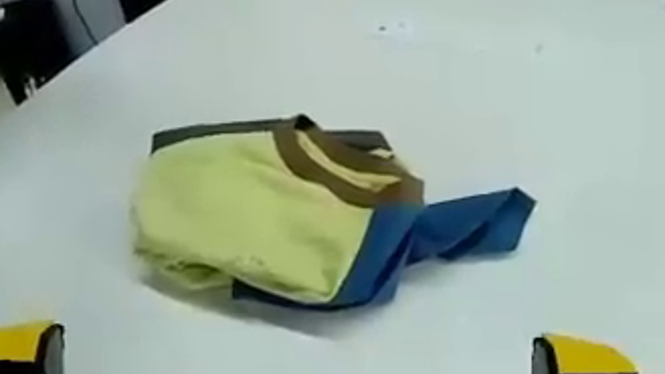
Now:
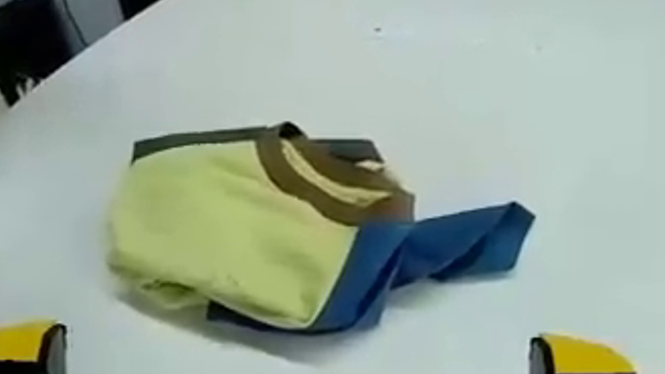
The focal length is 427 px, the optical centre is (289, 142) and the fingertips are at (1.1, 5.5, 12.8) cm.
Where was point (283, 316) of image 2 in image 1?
[307, 291]
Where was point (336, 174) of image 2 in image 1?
[349, 162]
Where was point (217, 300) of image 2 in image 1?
[241, 279]
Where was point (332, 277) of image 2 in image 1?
[350, 257]
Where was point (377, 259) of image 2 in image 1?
[390, 240]
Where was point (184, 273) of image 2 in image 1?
[210, 255]
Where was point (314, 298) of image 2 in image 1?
[334, 275]
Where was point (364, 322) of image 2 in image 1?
[380, 298]
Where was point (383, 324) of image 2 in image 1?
[397, 299]
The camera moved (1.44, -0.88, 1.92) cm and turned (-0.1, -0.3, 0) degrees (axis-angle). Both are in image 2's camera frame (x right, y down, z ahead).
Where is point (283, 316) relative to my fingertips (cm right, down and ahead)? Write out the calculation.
In image 1: (307, 291)
Lens distortion: too large to triangulate
Depth ≈ 23.0 cm
Right of the camera ≈ -0.3 cm
Down from the camera ≈ 10.0 cm
From the fingertips = (right, down, depth) − fingertips = (-0.3, 10.0, 23.0) − (1.1, 5.5, 12.8) = (-1.4, 4.5, 10.2) cm
Between the fingers? no
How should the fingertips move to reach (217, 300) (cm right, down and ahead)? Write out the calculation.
In image 1: (241, 279)
Lens distortion: too large to triangulate
Depth ≈ 24.4 cm
Right of the camera ≈ -4.4 cm
Down from the camera ≈ 9.6 cm
From the fingertips = (right, down, depth) − fingertips = (-4.4, 9.6, 24.4) − (1.1, 5.5, 12.8) = (-5.5, 4.1, 11.6) cm
Between the fingers? no
